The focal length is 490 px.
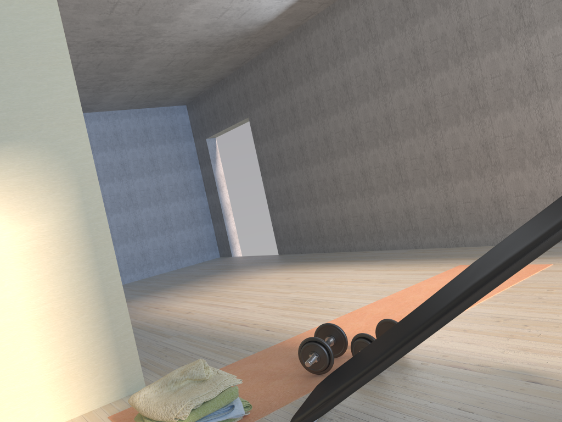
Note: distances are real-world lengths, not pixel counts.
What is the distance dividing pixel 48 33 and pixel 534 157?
3534 mm

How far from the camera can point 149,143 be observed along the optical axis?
819 cm

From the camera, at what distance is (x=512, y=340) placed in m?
2.14

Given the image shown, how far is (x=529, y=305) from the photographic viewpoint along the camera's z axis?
8.34ft

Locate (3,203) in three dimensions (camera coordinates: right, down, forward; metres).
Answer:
(-1.30, -0.04, 2.28)

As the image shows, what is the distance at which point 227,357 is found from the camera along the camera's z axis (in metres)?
2.78

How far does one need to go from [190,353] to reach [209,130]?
18.4 feet

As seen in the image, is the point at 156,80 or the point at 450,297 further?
the point at 156,80

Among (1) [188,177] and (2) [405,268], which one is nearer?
(2) [405,268]

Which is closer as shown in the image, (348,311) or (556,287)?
(556,287)

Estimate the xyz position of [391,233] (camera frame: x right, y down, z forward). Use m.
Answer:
(1.19, 0.24, 5.28)

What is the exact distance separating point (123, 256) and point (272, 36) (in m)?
4.14

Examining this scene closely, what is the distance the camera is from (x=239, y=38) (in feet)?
19.0

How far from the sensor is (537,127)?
150 inches

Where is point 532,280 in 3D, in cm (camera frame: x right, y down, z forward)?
(154, 43, 299)

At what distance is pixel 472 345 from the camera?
218 centimetres

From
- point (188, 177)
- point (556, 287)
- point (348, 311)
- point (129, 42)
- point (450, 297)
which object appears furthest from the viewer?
point (188, 177)

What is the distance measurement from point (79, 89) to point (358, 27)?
12.2 feet

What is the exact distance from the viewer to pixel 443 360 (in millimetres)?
2093

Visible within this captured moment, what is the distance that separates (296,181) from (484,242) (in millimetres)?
2722

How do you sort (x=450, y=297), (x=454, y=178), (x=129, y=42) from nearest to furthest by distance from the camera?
(x=450, y=297)
(x=454, y=178)
(x=129, y=42)

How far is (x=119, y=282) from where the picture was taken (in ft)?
8.35

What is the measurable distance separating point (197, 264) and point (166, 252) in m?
0.57
